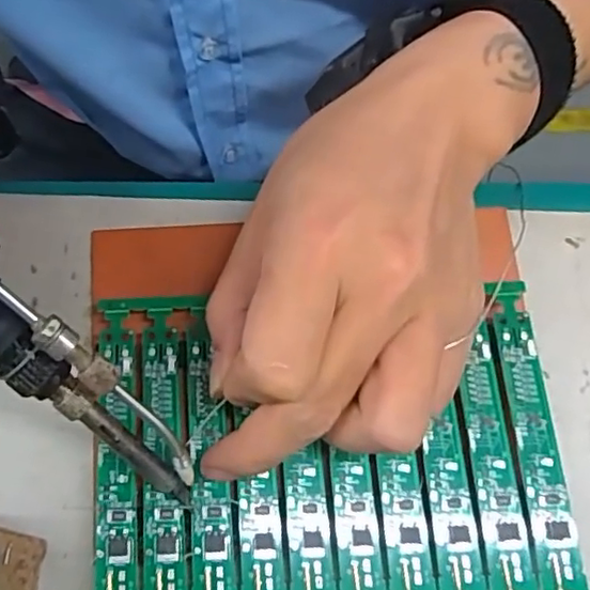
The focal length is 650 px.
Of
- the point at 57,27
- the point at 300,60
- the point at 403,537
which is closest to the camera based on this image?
the point at 403,537

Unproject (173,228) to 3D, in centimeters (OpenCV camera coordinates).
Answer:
(-5.2, -2.8, 27.0)

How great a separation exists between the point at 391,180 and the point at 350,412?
7.3cm

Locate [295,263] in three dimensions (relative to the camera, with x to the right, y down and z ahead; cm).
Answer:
(-0.1, -0.9, 18.9)

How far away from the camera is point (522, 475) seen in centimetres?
24.5

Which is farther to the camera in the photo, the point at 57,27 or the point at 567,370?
the point at 57,27

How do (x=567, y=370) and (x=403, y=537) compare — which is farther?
(x=567, y=370)

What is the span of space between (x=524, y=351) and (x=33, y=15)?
282 mm

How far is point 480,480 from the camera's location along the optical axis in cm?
24.3

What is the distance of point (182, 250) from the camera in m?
0.268

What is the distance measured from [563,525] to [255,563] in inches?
4.16

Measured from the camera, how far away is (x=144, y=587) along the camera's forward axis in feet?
0.711

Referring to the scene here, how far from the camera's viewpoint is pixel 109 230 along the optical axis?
0.875ft

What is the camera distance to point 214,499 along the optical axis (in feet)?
0.751

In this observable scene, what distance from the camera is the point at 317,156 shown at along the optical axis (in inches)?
8.41

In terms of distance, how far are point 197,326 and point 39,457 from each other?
0.261 ft

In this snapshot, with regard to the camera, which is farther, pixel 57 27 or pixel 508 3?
pixel 57 27

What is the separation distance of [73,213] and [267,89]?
0.168 metres

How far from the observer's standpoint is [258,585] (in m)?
0.222

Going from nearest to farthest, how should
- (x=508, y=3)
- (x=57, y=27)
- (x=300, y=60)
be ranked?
(x=508, y=3) < (x=57, y=27) < (x=300, y=60)

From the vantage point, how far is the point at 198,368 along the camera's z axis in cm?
24.5

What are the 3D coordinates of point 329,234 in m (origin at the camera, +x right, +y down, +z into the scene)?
(0.009, -0.017, 0.191)

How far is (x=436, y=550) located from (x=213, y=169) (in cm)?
28.2
